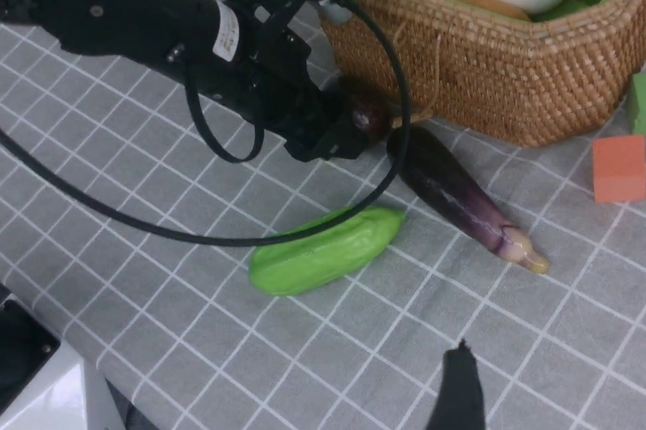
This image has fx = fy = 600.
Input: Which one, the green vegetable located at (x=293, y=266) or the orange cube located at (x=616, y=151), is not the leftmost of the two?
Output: The orange cube.
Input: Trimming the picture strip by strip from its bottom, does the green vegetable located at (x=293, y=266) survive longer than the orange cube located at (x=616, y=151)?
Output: No.
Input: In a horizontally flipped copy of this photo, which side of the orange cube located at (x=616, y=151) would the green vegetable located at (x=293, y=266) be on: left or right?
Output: Right.
